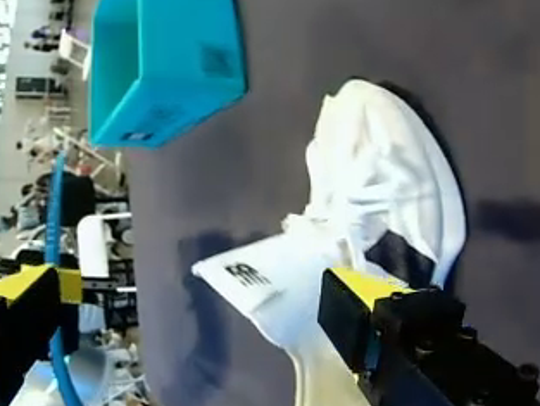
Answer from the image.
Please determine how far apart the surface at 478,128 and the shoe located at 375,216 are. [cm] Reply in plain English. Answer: The vector from the surface at 478,128 to the shoe located at 375,216 has a length of 9.9 centimetres.
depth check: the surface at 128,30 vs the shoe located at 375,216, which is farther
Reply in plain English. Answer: Looking at the surface at 128,30 and the shoe located at 375,216, the one further back is the surface at 128,30.
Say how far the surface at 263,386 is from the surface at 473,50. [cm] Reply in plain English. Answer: The 3D distance between the surface at 263,386 and the surface at 473,50 comes to 44.5 centimetres.
